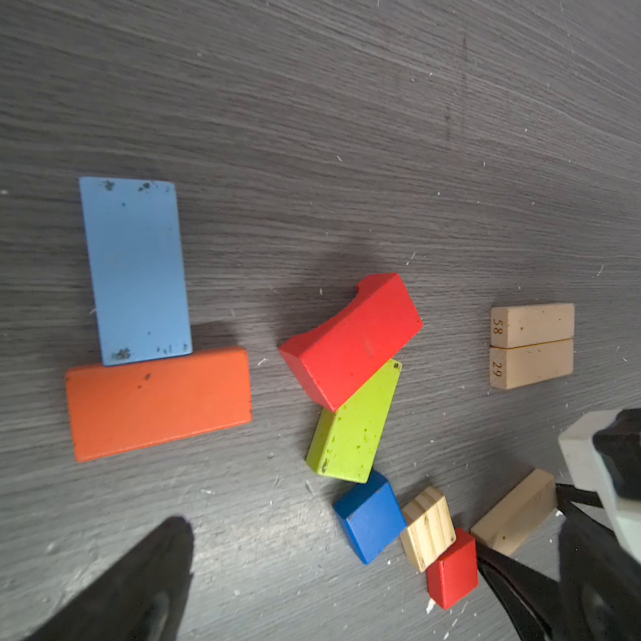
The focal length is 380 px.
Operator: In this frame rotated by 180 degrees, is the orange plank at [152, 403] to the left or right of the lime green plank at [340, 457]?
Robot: right
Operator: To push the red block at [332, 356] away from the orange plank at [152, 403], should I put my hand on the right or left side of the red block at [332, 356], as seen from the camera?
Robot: left
